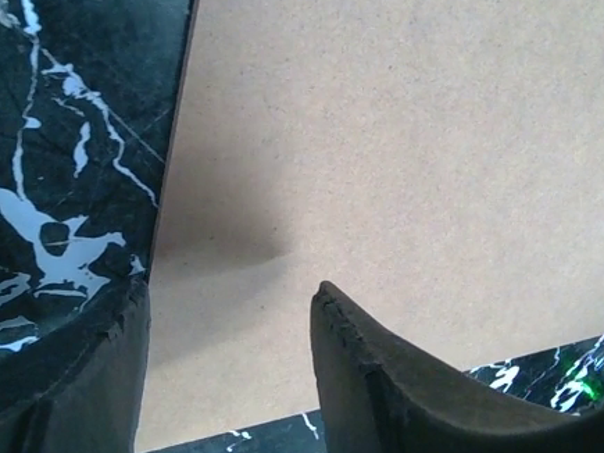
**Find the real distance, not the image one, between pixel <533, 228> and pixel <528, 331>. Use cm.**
Between pixel <533, 228> and pixel <528, 331>, the distance is 7.6 cm.

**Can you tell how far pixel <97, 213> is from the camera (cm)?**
By my estimate, pixel <97, 213> is 12.6 cm from the camera.

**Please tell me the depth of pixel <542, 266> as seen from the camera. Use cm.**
Pixel <542, 266> lies at roughly 23.7 cm from the camera.

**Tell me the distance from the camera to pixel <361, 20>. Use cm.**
The distance from the camera to pixel <361, 20> is 12.5 cm.

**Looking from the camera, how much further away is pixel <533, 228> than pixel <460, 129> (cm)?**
The distance from the camera to pixel <533, 228> exceeds that to pixel <460, 129> by 5.1 cm.

